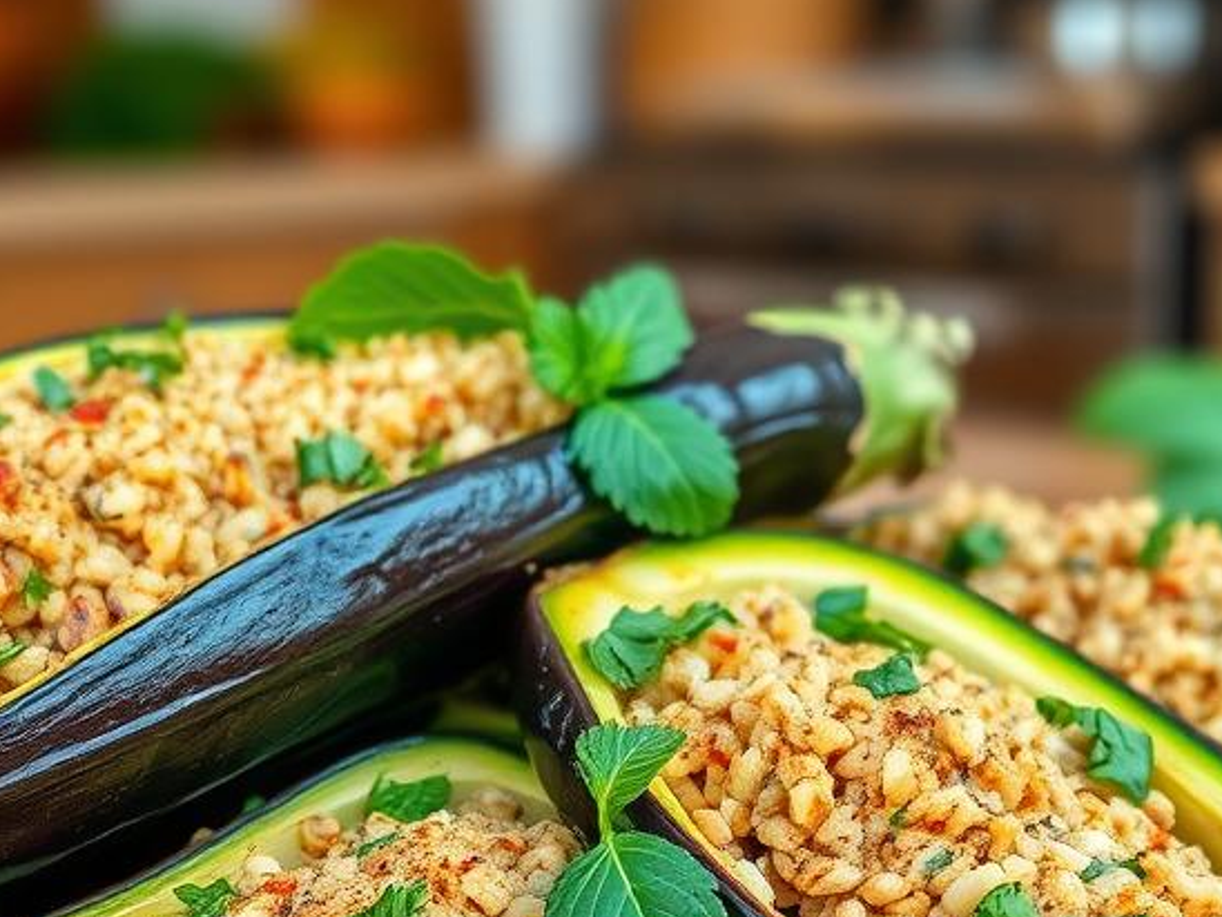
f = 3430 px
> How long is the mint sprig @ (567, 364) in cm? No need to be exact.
close to 6 cm
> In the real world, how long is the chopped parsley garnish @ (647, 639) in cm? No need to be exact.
I make the chopped parsley garnish @ (647, 639) about 2 cm.
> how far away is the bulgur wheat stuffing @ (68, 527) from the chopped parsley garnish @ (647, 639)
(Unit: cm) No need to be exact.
Roughly 8 cm.
